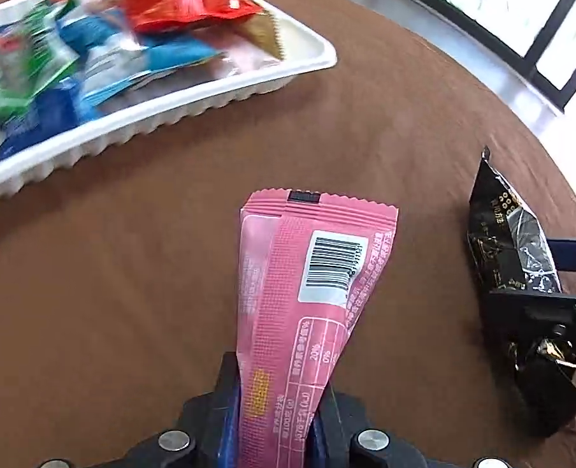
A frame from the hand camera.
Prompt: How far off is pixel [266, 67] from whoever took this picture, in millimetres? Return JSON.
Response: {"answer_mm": 182}

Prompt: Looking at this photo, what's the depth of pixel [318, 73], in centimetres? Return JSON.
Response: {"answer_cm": 22.6}

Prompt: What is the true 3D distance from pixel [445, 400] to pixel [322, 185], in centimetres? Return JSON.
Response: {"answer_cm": 10.2}

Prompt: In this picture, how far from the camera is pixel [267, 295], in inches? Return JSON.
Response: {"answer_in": 3.5}

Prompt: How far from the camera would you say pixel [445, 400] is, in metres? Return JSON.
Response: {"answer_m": 0.128}

